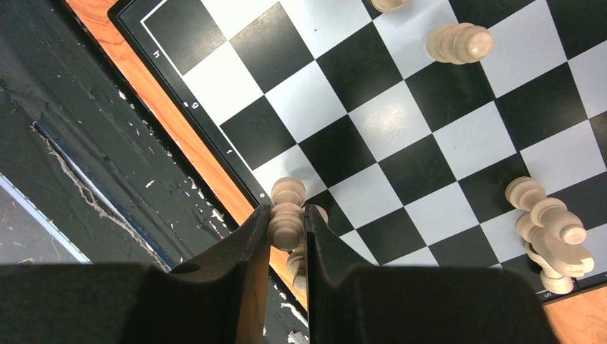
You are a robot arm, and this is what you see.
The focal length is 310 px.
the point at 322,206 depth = 182 mm
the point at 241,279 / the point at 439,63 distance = 134 mm
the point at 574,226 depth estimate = 126 mm
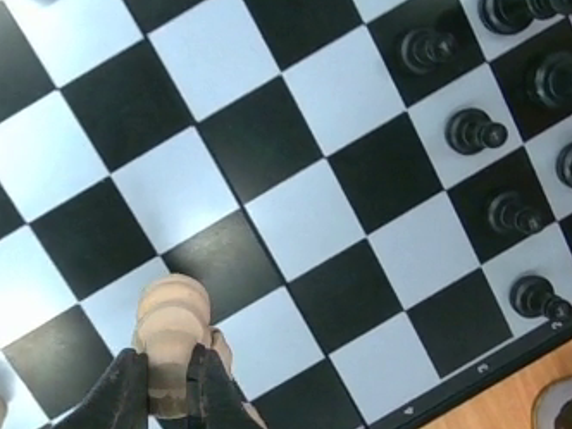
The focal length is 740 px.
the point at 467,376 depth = 280 mm
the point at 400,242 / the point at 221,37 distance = 93 mm
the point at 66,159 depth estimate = 234 mm
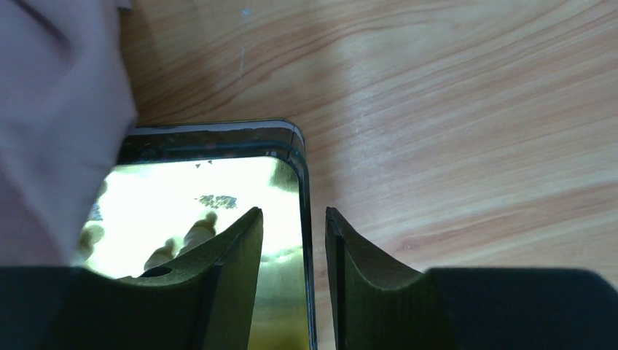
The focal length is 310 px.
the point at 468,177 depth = 172 mm
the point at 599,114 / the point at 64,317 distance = 222 mm
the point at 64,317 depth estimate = 32 mm
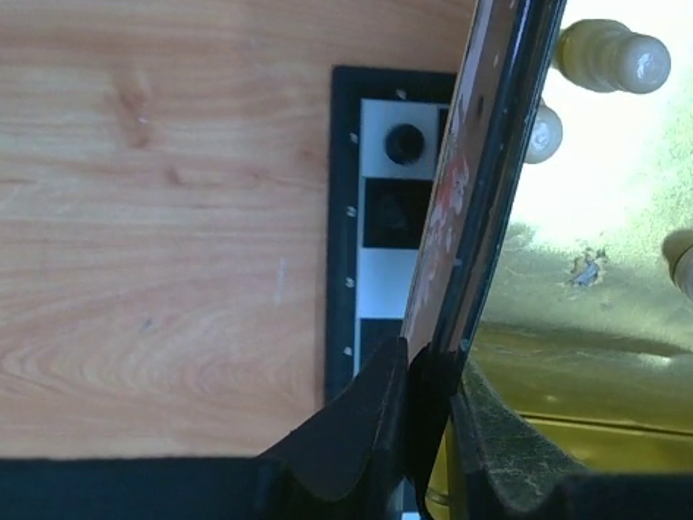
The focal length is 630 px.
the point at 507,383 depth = 165 mm
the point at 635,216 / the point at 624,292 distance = 20 mm
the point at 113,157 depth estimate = 294 mm
